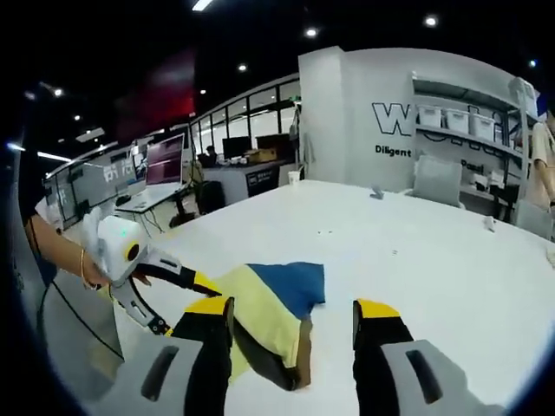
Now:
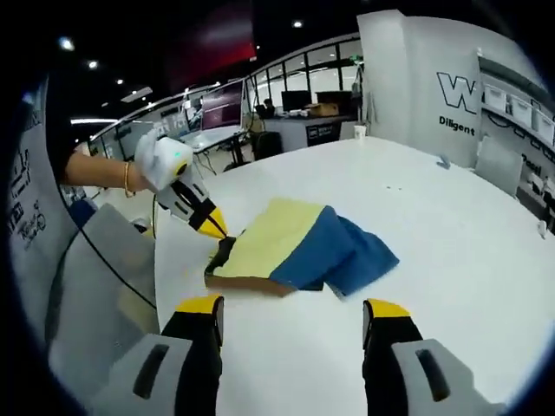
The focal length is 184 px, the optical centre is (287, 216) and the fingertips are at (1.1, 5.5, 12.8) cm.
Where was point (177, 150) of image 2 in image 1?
[123, 228]
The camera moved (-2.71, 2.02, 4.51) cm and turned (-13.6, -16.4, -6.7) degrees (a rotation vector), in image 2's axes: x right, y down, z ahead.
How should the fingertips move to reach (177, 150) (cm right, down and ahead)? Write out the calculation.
Match in image 1: (123, 228)
Lens distortion: too large to triangulate
Depth ≈ 20.0 cm
Right of the camera ≈ -14.7 cm
Down from the camera ≈ -8.8 cm
From the fingertips = (right, down, depth) − fingertips = (-14.7, -8.8, 20.0) − (1.1, 5.5, 12.8) = (-15.8, -14.3, 7.2) cm
Would closing now pinch that exact spot? no
